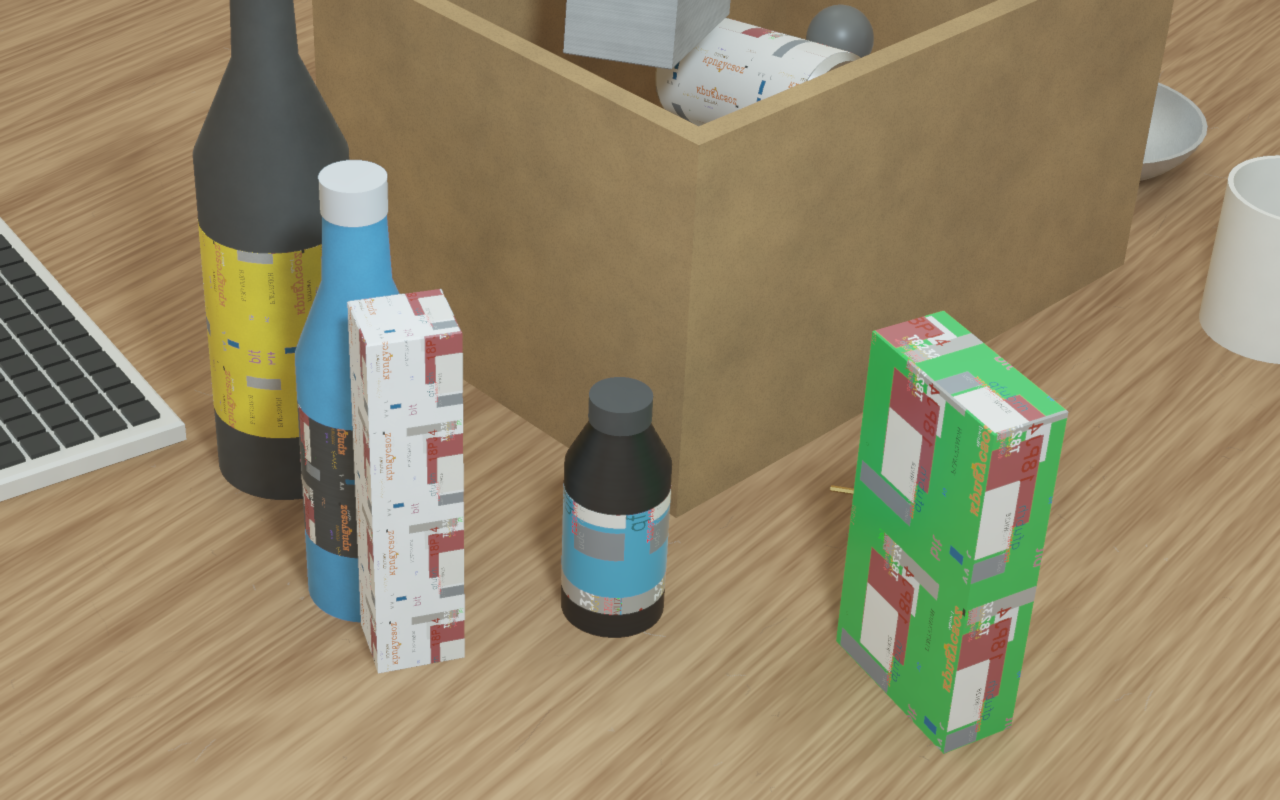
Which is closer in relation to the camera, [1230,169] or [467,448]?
[467,448]

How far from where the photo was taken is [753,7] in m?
1.476

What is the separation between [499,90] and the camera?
1.125 meters

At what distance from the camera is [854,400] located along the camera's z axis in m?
1.228

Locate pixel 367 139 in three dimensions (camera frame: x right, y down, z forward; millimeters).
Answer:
(-153, -146, 1231)

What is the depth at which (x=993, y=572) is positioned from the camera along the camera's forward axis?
959 millimetres

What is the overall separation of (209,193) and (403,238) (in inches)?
7.73

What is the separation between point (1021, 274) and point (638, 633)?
37.2cm

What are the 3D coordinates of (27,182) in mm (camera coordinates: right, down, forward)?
(-396, -141, 1420)

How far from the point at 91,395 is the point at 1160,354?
0.618m

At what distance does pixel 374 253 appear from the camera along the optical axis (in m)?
0.977

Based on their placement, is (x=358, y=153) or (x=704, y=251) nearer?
(x=704, y=251)

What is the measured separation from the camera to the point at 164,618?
42.13 inches

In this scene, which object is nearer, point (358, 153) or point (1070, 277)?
point (358, 153)

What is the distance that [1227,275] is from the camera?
1.293 metres

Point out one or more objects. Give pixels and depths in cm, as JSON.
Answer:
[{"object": "bottle", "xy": [616, 514], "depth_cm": 102.8}]

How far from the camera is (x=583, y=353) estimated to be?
1.158 m

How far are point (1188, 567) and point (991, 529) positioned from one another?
0.775 feet
